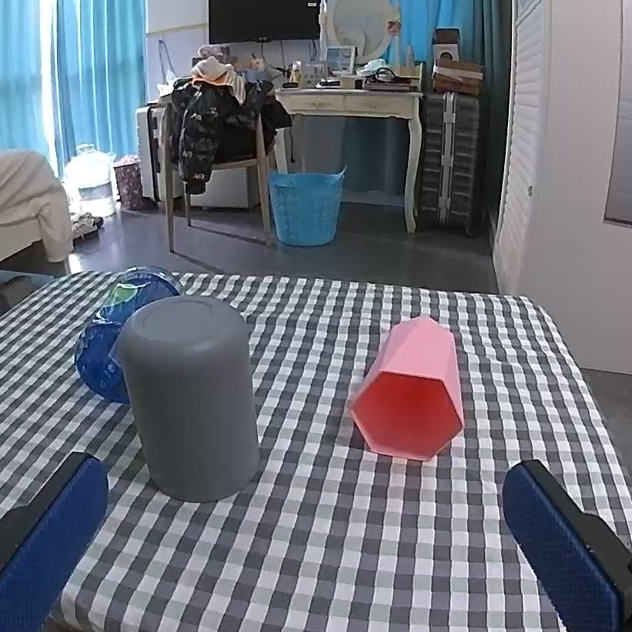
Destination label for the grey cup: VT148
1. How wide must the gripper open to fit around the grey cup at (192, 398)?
It's about 0.065 metres across.
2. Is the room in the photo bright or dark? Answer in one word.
Bright
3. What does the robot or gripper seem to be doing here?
It seems to be getting ready to handle the cup-like items on the table.
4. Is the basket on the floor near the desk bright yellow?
No, the basket on the floor near the desk is blue.
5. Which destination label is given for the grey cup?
The destination label for the grey cup is VT148.
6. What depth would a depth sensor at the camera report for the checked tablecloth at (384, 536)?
Approximately 0.230 metres.
